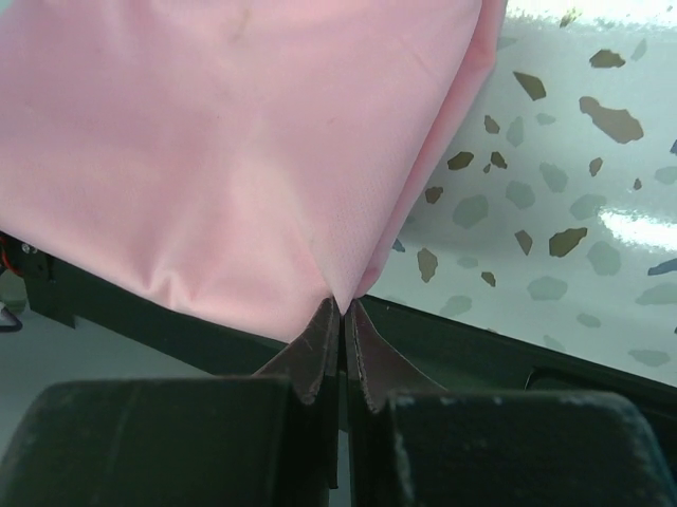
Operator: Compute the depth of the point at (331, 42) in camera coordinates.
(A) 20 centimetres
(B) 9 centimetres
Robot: (A) 20 centimetres
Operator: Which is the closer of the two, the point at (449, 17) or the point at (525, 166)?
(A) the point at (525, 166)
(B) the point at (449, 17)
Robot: (B) the point at (449, 17)
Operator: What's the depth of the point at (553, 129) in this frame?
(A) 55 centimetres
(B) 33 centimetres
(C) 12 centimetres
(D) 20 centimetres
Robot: (D) 20 centimetres
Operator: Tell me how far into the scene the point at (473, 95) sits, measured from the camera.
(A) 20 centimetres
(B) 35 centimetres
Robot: (A) 20 centimetres
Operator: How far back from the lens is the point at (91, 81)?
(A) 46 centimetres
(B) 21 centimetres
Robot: (B) 21 centimetres
